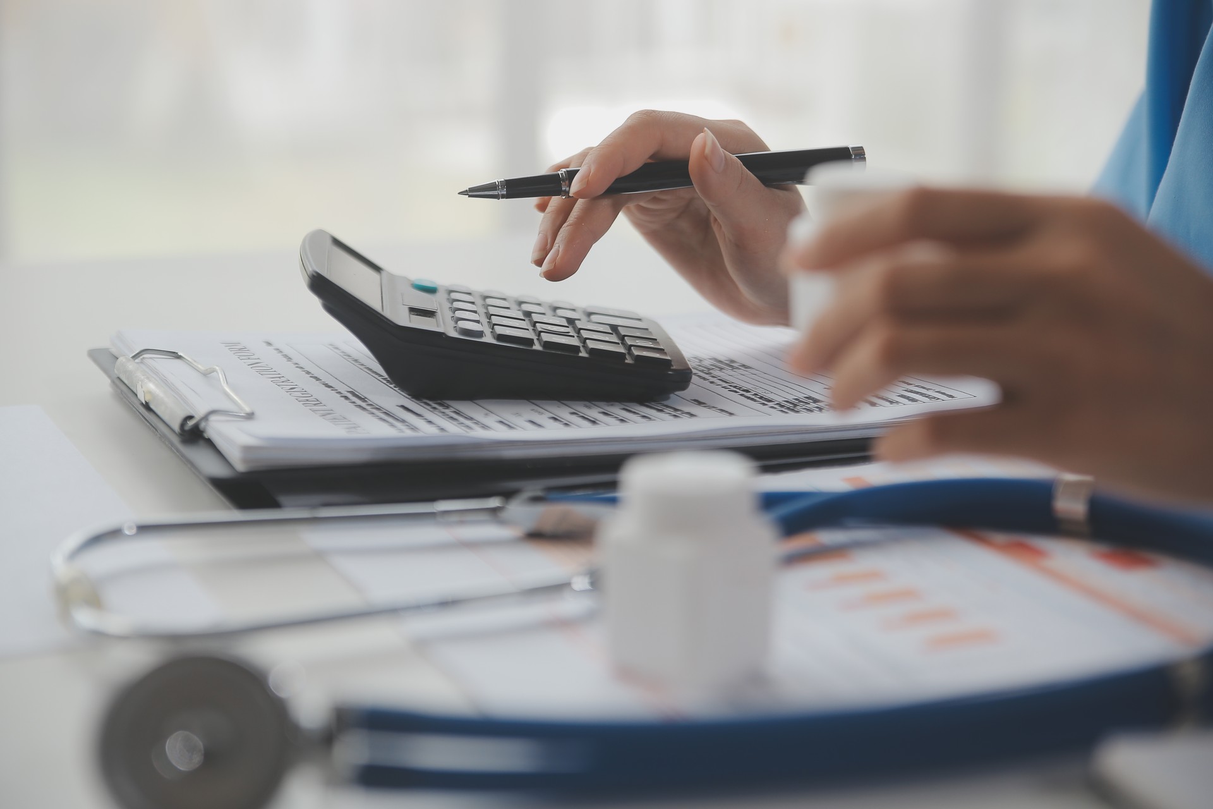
What's the distance from my viewpoint to the black calculator near (489, 336)?
Answer:
23.2 in
What's the distance from my viewpoint to the black ballpoint pen near (675, 175)?
Answer:
27.3 in
What's the distance from my viewpoint to the printed form near (386, 419)?
Answer:
22.0 in
